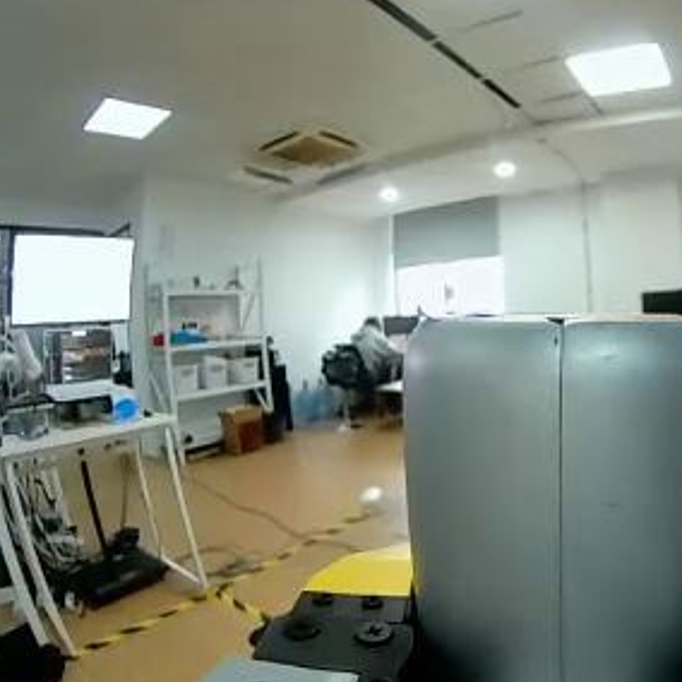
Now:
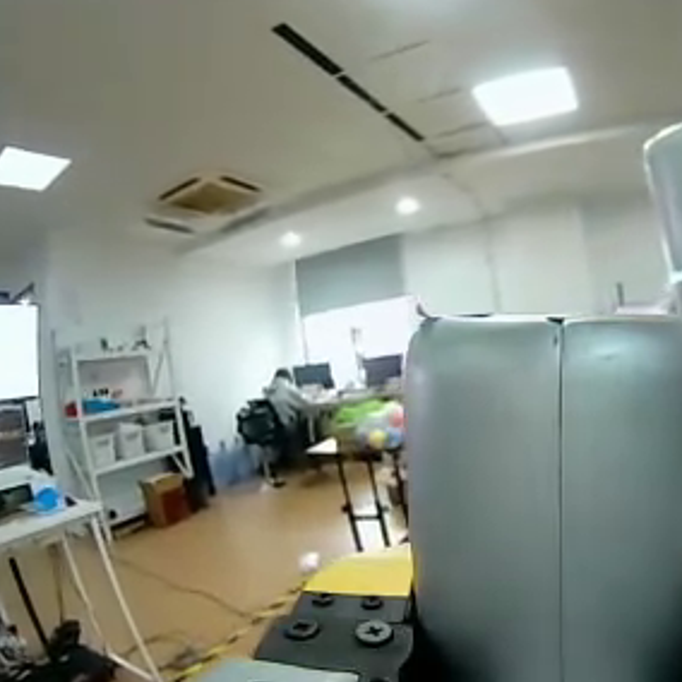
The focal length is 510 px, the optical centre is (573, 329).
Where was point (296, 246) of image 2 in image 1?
[394, 201]
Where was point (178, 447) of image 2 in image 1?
[261, 383]
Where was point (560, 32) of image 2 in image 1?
[651, 11]
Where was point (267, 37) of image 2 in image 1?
[361, 5]
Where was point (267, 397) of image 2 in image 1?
[354, 343]
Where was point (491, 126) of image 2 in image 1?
[586, 96]
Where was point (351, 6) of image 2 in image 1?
out of view
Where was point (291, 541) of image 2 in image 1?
[358, 477]
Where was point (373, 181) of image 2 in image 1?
[471, 143]
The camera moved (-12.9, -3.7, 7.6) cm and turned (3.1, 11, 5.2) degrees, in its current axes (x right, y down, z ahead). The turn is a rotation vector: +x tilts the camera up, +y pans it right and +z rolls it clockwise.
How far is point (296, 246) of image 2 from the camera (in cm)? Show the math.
Same point in image 1: (394, 201)
Lens distortion: too large to triangulate
Estimated depth ≈ 479.0 cm
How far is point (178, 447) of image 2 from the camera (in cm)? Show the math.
Same point in image 1: (261, 383)
Lens distortion: too large to triangulate
Estimated depth ≈ 346.9 cm
